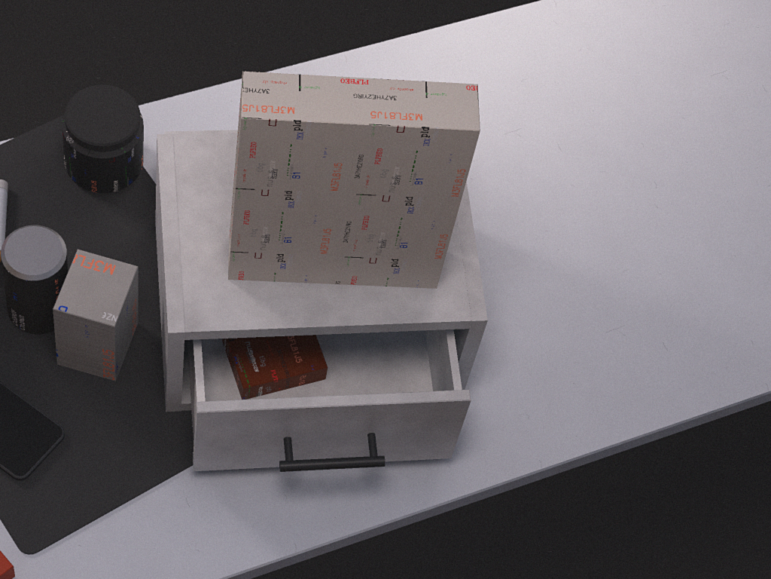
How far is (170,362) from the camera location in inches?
73.29

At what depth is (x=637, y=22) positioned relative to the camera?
2295mm

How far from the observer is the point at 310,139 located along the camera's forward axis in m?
1.64

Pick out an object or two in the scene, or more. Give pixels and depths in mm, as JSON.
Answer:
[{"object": "can", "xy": [33, 277], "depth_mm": 1881}]

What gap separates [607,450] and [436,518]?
2.483 feet

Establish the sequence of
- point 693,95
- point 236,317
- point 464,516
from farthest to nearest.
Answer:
1. point 464,516
2. point 693,95
3. point 236,317

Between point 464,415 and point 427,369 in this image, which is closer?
point 464,415

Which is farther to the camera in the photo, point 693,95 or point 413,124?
point 693,95

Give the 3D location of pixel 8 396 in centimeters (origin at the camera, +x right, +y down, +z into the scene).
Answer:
(-39.1, 11.1, 193.5)

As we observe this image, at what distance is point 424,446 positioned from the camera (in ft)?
6.28

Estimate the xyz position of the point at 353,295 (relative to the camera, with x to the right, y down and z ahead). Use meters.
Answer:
(-0.032, 0.006, 1.854)

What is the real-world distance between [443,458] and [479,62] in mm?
537

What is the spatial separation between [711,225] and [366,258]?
1.721 feet

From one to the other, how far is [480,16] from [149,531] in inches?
30.55

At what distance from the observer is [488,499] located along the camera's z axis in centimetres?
274.9

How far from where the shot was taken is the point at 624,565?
8.927 feet

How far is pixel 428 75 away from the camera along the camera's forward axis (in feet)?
7.28

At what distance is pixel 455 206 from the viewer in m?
1.74
